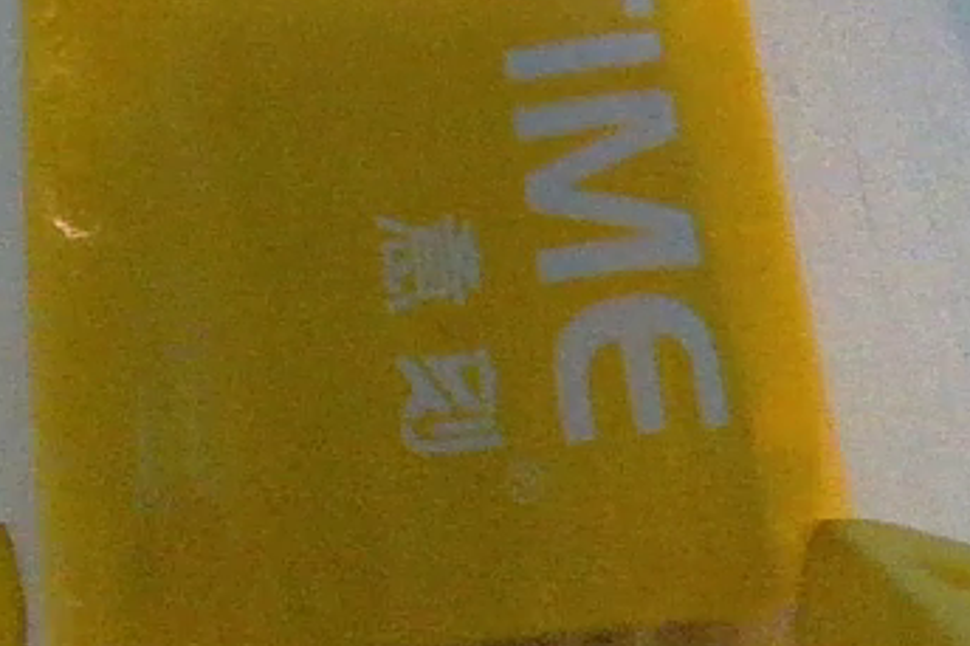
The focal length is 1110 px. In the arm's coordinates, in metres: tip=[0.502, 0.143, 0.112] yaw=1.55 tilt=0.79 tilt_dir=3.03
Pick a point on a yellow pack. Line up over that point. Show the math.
Yellow pack: at (424, 354)
Going straight down, the gripper lands at: (409, 579)
Gap right in the picture ~ 0.002 m
Gap up in the picture ~ 0.019 m
Picture right, in the arm's axes = (cos(yaw), sin(yaw)) = (cos(1.55), sin(1.55)) = (0.021, 1.000)
Picture up, in the arm's axes = (-sin(yaw), cos(yaw)) = (-1.000, 0.021)
Move = gap right * picture right + gap up * picture up = 0.002 * (0.021, 1.000) + 0.019 * (-1.000, 0.021) = (-0.019, 0.002) m
Target = tip + move = (0.502, 0.143) + (-0.019, 0.002) = (0.483, 0.145) m
Length of the move = sqrt((-0.019)**2 + 0.002**2) = 0.019 m
Already lined up (within 0.02 m)? 0.019 < 0.02, so yes
